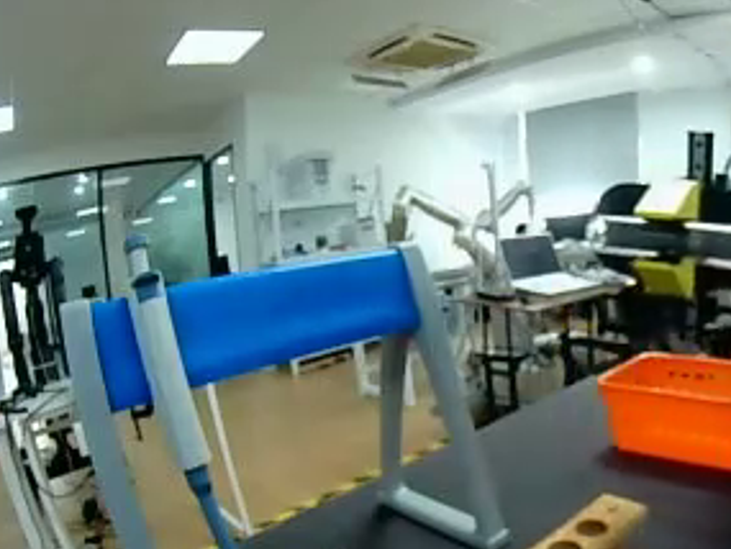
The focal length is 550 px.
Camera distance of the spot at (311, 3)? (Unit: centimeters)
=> 325.6 cm.
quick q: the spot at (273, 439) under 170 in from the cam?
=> Yep.
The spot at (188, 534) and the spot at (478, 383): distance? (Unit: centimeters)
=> 183.4 cm.
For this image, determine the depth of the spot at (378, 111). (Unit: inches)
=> 219.1 in.
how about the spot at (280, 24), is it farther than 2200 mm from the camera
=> Yep.
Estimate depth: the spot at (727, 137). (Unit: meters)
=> 4.249 m.
